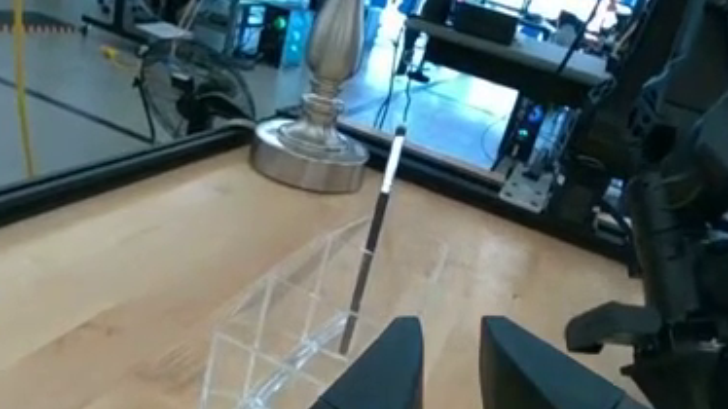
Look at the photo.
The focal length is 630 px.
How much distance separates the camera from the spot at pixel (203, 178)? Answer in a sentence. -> The estimated depth of the spot at pixel (203, 178) from the camera is 603 mm.
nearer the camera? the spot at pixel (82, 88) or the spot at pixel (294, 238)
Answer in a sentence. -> The nearer to the camera, of the spot at pixel (82, 88) and the spot at pixel (294, 238), is the spot at pixel (294, 238).
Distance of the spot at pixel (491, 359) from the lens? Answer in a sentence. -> Along the camera's viewing axis, the spot at pixel (491, 359) is 92 mm out.
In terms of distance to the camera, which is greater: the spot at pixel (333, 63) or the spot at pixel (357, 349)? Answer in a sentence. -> Of the spot at pixel (333, 63) and the spot at pixel (357, 349), the one farther from the camera is the spot at pixel (333, 63).
